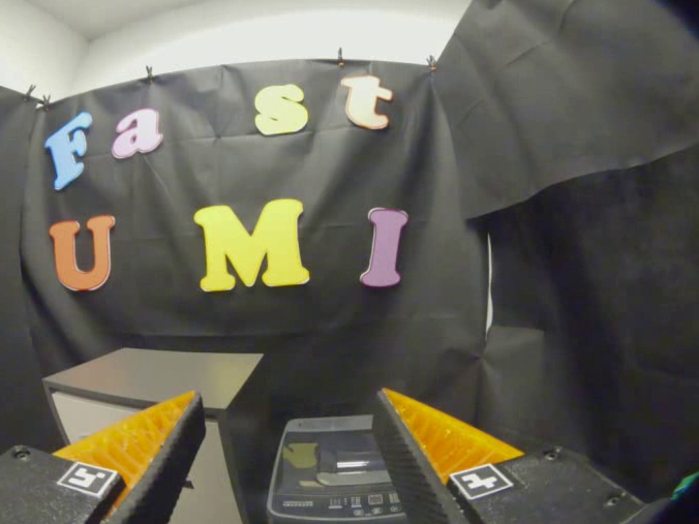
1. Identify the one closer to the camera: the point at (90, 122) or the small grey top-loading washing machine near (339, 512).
The small grey top-loading washing machine near (339, 512).
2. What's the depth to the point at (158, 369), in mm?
566 millimeters.
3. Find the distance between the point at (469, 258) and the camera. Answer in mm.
1065 millimeters.
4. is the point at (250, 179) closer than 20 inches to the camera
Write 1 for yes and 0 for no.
0
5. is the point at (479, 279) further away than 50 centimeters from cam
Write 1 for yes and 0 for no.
1
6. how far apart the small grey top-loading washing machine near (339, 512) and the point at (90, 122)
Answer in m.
1.724 meters.
